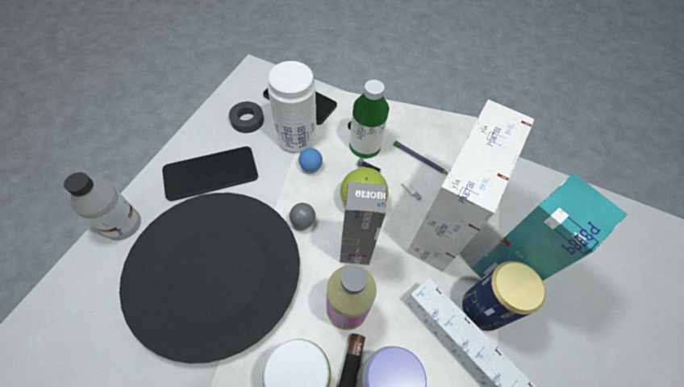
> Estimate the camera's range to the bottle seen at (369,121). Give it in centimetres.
About 59.7 cm from the camera.
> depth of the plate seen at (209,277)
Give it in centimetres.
It's roughly 55.9 cm from the lens.
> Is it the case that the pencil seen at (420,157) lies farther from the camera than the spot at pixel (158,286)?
yes
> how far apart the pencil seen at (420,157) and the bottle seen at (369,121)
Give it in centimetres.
Straight line: 14.1 cm.
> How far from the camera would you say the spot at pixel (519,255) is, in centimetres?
The spot at pixel (519,255) sits about 47.6 cm away.
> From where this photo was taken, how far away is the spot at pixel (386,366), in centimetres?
Roughly 40.6 cm.
